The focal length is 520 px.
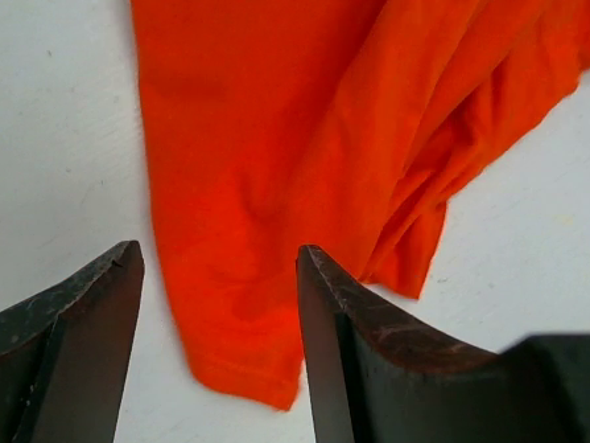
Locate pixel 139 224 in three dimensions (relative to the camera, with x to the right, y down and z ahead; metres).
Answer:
(-0.085, 0.001, 0.277)

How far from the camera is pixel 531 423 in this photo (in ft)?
0.12

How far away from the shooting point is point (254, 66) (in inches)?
10.43

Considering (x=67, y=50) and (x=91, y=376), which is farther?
(x=67, y=50)

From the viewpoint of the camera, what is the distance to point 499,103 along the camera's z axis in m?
0.30

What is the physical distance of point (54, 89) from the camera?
0.26 meters

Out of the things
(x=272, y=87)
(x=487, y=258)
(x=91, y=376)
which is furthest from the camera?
(x=487, y=258)

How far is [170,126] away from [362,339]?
0.21 metres

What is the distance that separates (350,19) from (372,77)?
0.145 feet

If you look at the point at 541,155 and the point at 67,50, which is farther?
the point at 541,155

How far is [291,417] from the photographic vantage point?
1.020ft

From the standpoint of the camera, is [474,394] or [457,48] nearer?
[474,394]

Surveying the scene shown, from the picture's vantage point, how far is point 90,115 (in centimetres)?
26.5

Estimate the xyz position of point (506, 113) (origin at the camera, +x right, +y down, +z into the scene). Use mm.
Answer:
(115, -60, 296)

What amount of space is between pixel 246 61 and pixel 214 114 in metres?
0.03

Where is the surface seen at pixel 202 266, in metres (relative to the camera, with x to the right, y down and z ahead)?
(-0.050, 0.024, 0.275)

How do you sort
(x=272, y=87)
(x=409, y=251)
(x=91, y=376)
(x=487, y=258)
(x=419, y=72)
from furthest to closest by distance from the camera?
1. (x=487, y=258)
2. (x=409, y=251)
3. (x=272, y=87)
4. (x=419, y=72)
5. (x=91, y=376)

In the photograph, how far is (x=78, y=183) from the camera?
0.27 metres

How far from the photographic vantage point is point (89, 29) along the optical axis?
0.26 meters

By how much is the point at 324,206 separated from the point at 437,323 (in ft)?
0.41

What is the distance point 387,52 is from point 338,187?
0.07 meters

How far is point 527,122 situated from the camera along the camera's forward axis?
12.23 inches

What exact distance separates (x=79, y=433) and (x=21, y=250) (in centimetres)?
20.4
